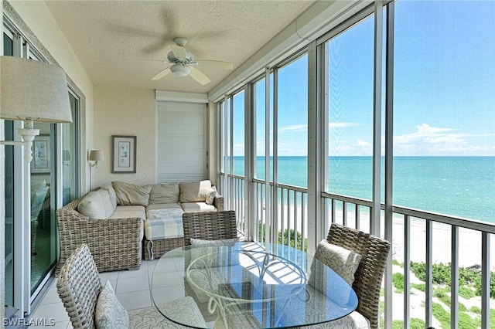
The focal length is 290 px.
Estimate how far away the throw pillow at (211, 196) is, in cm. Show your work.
Opposite edges: (215, 186), (207, 204)
Actual size ≈ 36.0 cm
Size in pixels = √((215 - 207)² + (204 - 186)²) = 20 px
Depth = focal length × actual size / size in pixels = 290 × 36.0 / 20 = 522.0 cm
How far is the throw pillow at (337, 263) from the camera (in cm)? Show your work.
Opposite edges: (315, 251), (357, 269)
Actual size ≈ 28.1 cm
Size in pixels = √((357 - 315)² + (269 - 251)²) = 46 px
Depth = focal length × actual size / size in pixels = 290 × 28.1 / 46 = 177.2 cm
